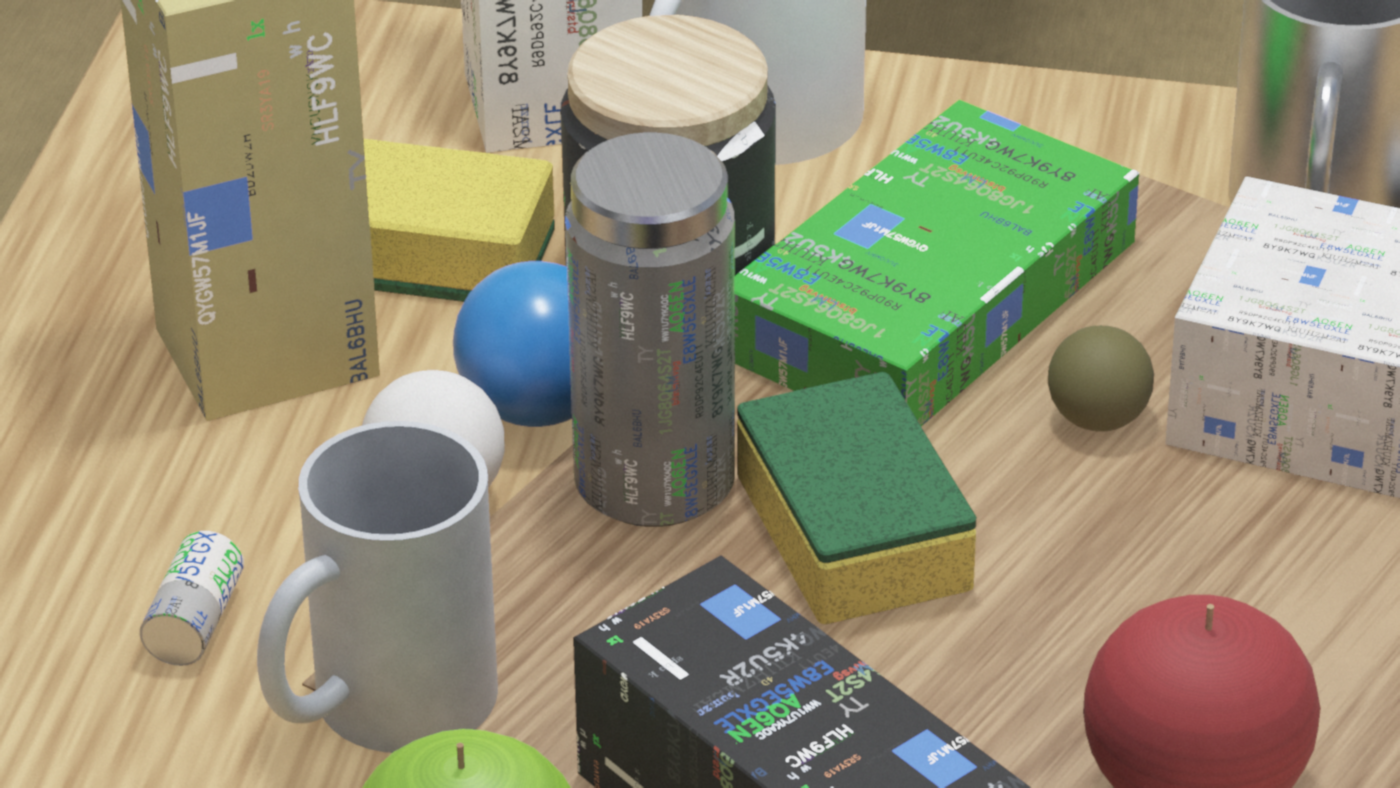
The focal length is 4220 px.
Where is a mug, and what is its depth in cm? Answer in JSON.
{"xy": [390, 591], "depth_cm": 150.7}
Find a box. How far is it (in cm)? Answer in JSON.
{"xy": [935, 260], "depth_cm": 173.1}
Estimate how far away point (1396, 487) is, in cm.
166.4
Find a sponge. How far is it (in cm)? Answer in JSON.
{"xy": [855, 498], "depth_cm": 161.1}
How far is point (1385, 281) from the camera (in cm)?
167.1
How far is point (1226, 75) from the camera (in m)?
3.104
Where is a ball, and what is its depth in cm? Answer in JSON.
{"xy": [518, 343], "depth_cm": 166.3}
